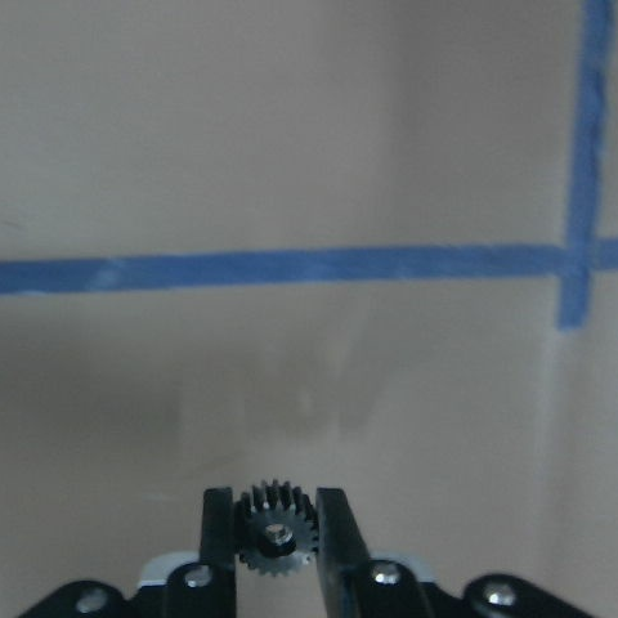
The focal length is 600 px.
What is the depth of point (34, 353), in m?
0.180
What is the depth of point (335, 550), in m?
0.120
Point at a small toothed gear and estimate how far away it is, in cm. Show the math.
Position in the image: (273, 514)
Endpoints: (240, 530), (316, 524)
Size in the image = √((316 - 240)² + (530 - 524)²) = 76 px
Real size ≈ 1.8 cm
Distance from the camera = focal length × real size / size in the image = 600 × 1.8 / 76 = 14.2 cm
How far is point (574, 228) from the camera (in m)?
0.176
